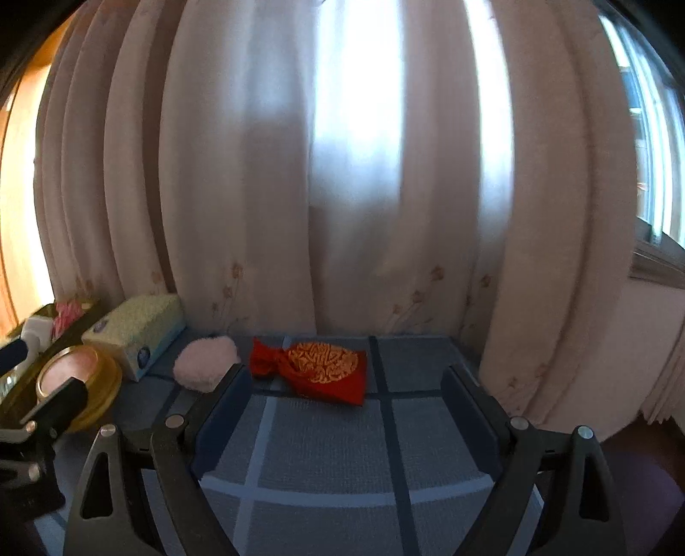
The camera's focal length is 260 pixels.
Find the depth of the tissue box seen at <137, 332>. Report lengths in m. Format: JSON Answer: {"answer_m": 0.216}
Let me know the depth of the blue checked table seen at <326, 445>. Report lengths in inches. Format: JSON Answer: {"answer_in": 7.1}
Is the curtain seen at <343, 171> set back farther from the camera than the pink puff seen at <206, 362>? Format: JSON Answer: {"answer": true}
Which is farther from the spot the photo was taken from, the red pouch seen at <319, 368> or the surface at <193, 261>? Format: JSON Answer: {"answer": "surface at <193, 261>"}
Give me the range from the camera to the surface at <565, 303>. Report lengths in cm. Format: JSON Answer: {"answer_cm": 16.6}
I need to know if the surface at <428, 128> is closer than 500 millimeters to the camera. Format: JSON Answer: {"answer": true}
